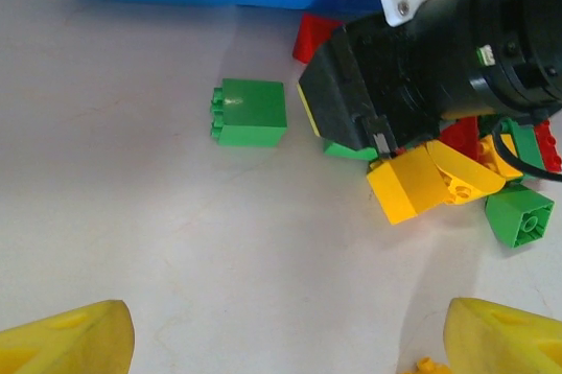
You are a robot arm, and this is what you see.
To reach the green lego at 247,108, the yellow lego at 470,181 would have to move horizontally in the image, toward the left.
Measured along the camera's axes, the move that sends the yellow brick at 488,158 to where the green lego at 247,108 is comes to 165mm to the left, 29mm up and 42mm back.
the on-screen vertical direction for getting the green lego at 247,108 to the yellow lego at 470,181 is down
